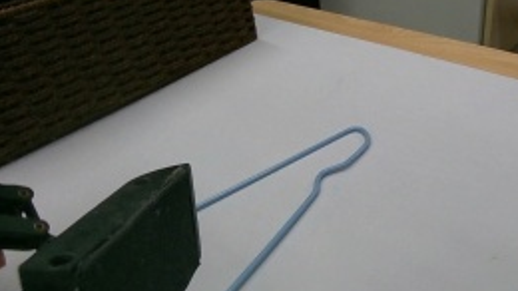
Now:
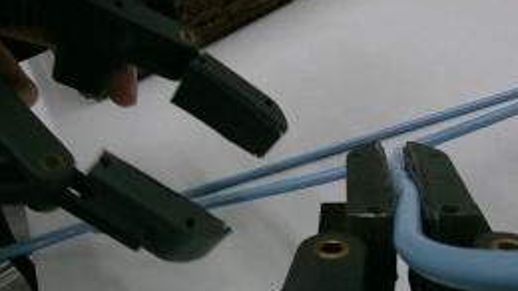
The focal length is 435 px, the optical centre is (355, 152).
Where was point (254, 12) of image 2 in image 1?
[100, 112]
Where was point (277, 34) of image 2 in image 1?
[121, 134]
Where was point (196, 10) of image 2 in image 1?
[44, 114]
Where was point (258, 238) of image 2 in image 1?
out of view
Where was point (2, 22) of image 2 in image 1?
out of view
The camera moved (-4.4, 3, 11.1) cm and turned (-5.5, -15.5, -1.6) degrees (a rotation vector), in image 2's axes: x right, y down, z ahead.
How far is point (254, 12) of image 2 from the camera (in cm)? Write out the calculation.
Match in image 1: (100, 112)
Lens distortion: small
With the camera's turn undone = (100, 112) rotated by (5.5, 15.5, 1.6) degrees = (239, 71)
Shift in y = 71 - 12 = 59 px
Pixels from centre = 71 - 152 = -81 px
Depth = (focal length * move down - pixels from centre * move ahead) / shift = (435 * 3 - (-81) * 11.1) / 59 = (1305 - (-899.1)) / 59 = 2204.1 / 59 = 37.4 cm
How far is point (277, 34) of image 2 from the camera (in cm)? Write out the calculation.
Match in image 1: (121, 134)
Lens distortion: small
With the camera's turn undone = (121, 134) rotated by (5.5, 15.5, 1.6) degrees = (256, 91)
Shift in y = 91 - 34 = 57 px
Pixels from centre = 91 - 152 = -61 px
Depth = (focal length * move down - pixels from centre * move ahead) / shift = (435 * 3 - (-61) * 11.1) / 57 = (1305 - (-677.1)) / 57 = 1982.1 / 57 = 34.8 cm
